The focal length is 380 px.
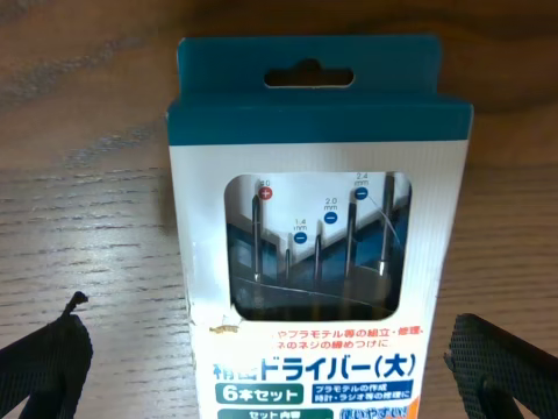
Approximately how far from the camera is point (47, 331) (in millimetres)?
77

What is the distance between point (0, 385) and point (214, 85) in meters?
0.08

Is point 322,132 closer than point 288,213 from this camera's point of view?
Yes

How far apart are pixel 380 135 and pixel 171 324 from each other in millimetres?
97

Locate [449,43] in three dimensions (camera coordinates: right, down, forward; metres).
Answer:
(0.048, -0.047, 0.108)

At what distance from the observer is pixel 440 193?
0.10 metres

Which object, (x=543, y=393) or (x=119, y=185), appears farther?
(x=119, y=185)

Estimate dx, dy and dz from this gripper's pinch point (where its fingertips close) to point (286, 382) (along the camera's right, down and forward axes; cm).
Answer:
(0.6, 2.0, 2.4)

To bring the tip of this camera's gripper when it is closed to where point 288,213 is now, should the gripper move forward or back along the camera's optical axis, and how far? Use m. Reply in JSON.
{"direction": "forward", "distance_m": 0.019}

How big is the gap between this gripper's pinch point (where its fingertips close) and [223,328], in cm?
2.1

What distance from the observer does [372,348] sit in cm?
11.5

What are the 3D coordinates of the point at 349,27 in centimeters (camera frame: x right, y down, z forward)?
(2.0, -5.1, 10.5)

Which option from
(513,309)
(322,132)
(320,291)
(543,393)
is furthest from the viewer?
(513,309)

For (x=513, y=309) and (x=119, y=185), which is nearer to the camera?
(x=119, y=185)

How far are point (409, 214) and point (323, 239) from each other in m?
0.03

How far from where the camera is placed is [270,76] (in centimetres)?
10.6

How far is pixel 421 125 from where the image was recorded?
9.3 cm

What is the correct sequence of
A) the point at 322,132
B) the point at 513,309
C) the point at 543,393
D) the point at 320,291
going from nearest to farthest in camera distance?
1. the point at 543,393
2. the point at 322,132
3. the point at 320,291
4. the point at 513,309

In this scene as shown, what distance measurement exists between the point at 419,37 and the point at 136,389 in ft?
0.52

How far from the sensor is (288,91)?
104mm

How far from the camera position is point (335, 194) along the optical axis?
113 mm

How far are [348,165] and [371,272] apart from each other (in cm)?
3.7

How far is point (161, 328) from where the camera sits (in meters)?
0.14

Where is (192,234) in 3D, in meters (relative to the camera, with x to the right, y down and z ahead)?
(-0.023, 0.007, 0.101)

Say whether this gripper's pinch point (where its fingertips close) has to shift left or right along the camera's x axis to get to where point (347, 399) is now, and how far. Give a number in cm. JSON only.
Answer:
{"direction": "right", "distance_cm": 2.5}

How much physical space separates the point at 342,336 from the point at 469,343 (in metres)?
0.04

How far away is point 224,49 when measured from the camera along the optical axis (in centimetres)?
10.3
